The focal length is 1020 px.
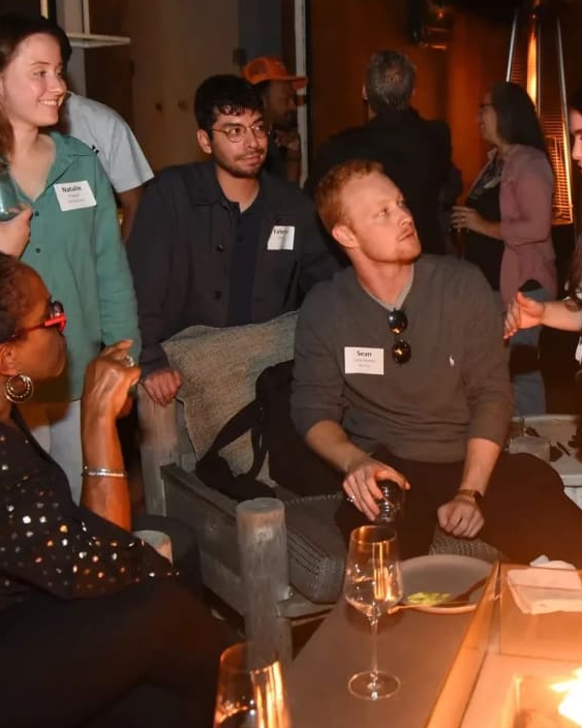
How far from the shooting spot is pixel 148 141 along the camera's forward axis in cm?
629

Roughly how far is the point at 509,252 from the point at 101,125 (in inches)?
75.5

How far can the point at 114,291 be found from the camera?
112 inches

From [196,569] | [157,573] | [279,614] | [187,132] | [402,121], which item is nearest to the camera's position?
[157,573]

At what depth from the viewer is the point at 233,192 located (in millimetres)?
3143

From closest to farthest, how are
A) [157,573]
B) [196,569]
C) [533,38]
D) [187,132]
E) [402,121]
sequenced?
[157,573]
[196,569]
[402,121]
[187,132]
[533,38]

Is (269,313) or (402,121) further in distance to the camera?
(402,121)

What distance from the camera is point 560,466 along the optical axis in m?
3.08

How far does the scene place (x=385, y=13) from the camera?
20.0 feet

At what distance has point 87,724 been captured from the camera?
1853 mm

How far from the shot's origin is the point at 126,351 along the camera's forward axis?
7.25ft

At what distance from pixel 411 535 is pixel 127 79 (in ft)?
16.3

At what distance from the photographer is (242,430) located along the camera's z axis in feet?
9.74

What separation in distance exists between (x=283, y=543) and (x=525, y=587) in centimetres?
77

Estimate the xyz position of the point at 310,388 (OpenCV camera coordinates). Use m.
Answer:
(0.05, 0.06, 2.75)

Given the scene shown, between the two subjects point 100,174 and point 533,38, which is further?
point 533,38

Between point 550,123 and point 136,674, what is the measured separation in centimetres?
663

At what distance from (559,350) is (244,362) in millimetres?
3649

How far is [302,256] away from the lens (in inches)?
127

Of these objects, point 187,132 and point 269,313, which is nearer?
point 269,313

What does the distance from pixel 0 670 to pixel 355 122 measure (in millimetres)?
4698

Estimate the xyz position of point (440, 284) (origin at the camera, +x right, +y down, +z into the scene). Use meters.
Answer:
(0.40, -0.21, 2.73)

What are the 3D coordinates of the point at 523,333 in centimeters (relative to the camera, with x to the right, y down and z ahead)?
(98, -13, 428)
